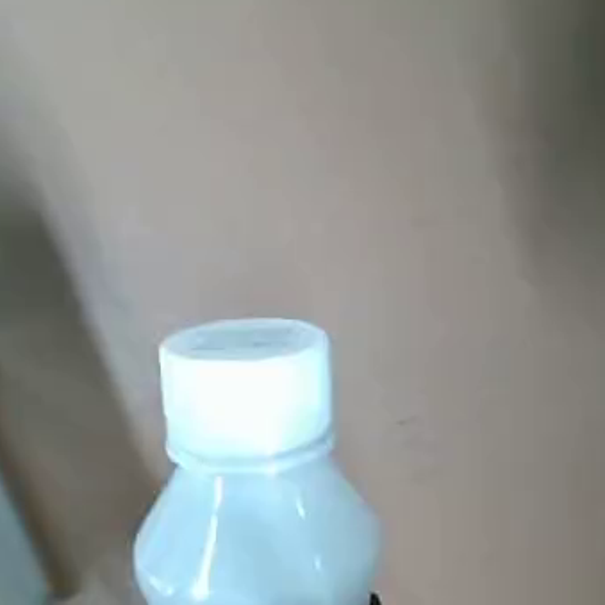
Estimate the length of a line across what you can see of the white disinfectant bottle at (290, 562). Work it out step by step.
Actual size ~ 4.1 cm
Edge pixels: (134, 562), (375, 562)
Apparent size = 375 - 134 = 241 px
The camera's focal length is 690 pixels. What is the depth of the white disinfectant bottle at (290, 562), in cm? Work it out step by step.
Depth = focal length * actual size / apparent size = 690 * 4.1 / 241 = 11.7 cm
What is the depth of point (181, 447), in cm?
11.0
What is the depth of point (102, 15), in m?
0.239
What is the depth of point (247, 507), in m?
0.107
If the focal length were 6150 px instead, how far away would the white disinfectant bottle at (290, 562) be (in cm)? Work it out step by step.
Depth = focal length * actual size / apparent size = 6150 * 4.1 / 241 = 104.6 cm
